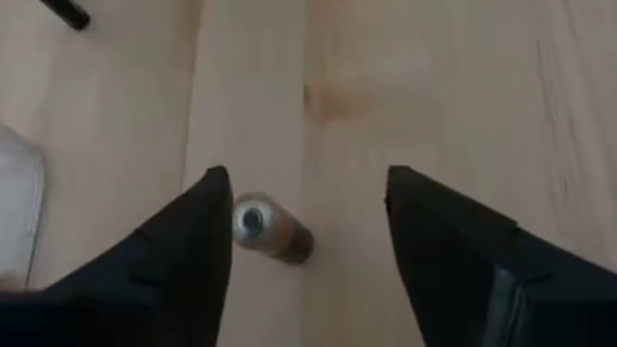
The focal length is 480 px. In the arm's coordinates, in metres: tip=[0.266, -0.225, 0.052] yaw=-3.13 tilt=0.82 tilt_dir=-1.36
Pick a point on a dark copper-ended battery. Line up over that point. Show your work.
Dark copper-ended battery: pixel (268, 229)
Spot straight below the gripper: (324, 234)
Offset right in the image ~ -0.009 m
Offset up in the image ~ -0.007 m
Image right, in the arm's axes = (cos(yaw), sin(yaw)) = (cos(-3.13), sin(-3.13)) = (-1.000, -0.012)
Image up, in the arm's axes = (-sin(yaw), cos(yaw)) = (0.012, -1.000)
Move = offset right * image right + offset up * image up = -0.009 * (-1.000, -0.012) + (-0.007) * (0.012, -1.000) = (0.009, 0.007) m
Goal = tip + move = (0.266, -0.225) + (0.009, 0.007) = (0.275, -0.218) m
Distance to move = sqrt(0.009**2 + 0.007**2) = 0.011 m
Lined up already (within 0.02 m)? 0.011 < 0.02, so yes
